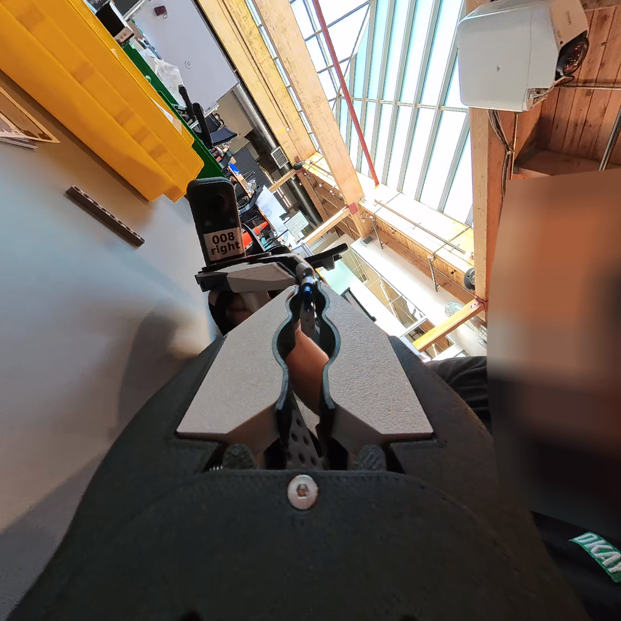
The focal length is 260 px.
the blue pin at <306, 291> z distance from camera (centimetres): 13.9
point <135, 46> vs the bare forearm at <304, 363> depth delta (centimetres): 85.5
foreground pick, point <147, 46> vs the dark beam at <104, 215>: dark beam at <104, 215>
closer to viewer point <483, 255> vs the grey table at <67, 319>: grey table at <67, 319>
which farther point <528, 67> vs point <144, 58>: point <528, 67>
